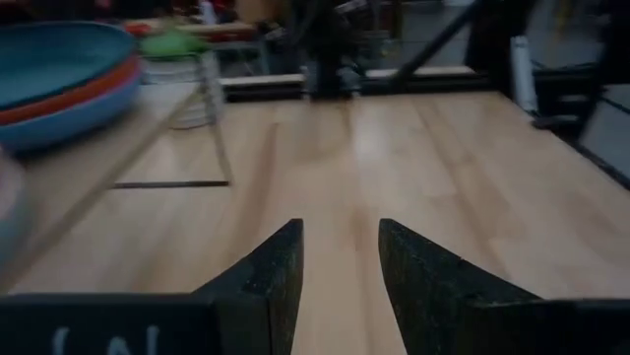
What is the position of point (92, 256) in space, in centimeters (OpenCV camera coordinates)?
(-25.1, 8.4, 35.2)

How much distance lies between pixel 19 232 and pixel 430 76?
76.2cm

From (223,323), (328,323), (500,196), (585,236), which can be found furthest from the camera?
(500,196)

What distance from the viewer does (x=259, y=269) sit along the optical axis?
0.228 ft

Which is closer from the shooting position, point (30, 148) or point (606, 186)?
point (30, 148)

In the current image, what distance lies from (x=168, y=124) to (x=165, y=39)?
35.0 cm

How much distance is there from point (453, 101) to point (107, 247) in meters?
0.654

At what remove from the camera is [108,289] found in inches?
12.29

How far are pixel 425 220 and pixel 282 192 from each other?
0.612 ft

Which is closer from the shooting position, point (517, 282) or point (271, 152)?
point (517, 282)

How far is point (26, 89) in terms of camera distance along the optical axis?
0.297m

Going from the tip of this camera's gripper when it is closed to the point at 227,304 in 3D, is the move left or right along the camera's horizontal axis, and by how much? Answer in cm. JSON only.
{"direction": "left", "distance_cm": 2.1}

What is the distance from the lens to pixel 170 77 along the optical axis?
556mm

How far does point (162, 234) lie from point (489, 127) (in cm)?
53.8

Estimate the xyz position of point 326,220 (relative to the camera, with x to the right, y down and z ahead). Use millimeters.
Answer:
(11, 47, 380)

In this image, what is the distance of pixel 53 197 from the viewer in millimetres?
191

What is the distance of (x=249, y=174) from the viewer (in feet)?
1.570

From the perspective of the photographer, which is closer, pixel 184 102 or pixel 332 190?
pixel 184 102

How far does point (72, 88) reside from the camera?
0.757ft

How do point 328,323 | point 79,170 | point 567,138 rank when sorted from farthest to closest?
point 567,138 → point 328,323 → point 79,170

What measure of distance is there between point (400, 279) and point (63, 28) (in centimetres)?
43.0

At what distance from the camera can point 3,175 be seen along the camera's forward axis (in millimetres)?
163

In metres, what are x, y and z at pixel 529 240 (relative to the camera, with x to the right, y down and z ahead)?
(0.223, 0.062, 0.333)

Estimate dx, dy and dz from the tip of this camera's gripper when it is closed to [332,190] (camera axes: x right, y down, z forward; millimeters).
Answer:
(10, -6, 320)

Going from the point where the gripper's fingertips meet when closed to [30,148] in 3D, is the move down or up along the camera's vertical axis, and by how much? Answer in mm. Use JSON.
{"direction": "up", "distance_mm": 43}

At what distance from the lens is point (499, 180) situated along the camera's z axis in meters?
0.422

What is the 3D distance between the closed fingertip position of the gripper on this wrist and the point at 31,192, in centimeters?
20.9
